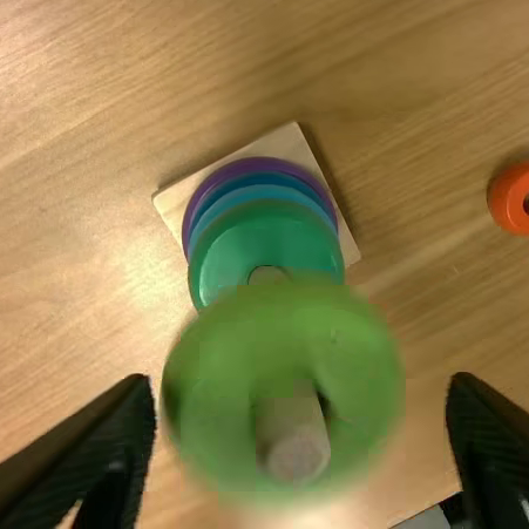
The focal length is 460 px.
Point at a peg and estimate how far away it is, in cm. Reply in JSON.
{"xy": [296, 453], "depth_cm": 7.7}
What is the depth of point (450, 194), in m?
0.272
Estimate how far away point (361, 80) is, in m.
0.247
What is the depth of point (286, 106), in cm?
24.6
